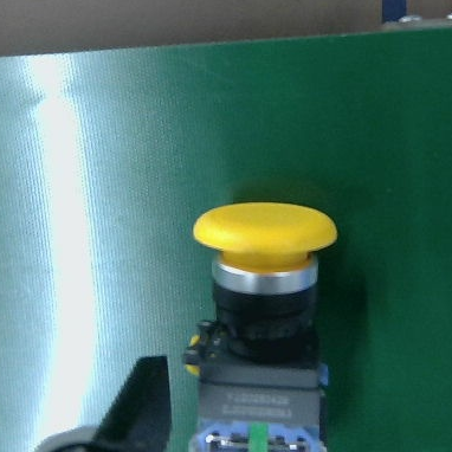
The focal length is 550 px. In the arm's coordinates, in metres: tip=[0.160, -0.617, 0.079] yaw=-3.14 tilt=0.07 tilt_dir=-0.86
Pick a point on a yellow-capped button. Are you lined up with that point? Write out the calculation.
Yellow-capped button: pixel (259, 238)
Spot straight below the gripper: (332, 348)
Offset right in the picture ~ -0.020 m
Offset up in the picture ~ 0.040 m
Picture right, in the arm's axes = (cos(yaw), sin(yaw)) = (cos(-3.14), sin(-3.14)) = (-1.000, -0.002)
Picture up, in the arm's axes = (-sin(yaw), cos(yaw)) = (0.002, -1.000)
Move = offset right * picture right + offset up * picture up = -0.020 * (-1.000, -0.002) + 0.040 * (0.002, -1.000) = (0.020, -0.040) m
Target = tip + move = (0.160, -0.617) + (0.020, -0.040) = (0.180, -0.657) m
Length of the move = sqrt(0.020**2 + (-0.040)**2) = 0.045 m
Lined up (within 0.02 m)? 0.045 >= 0.02, so no
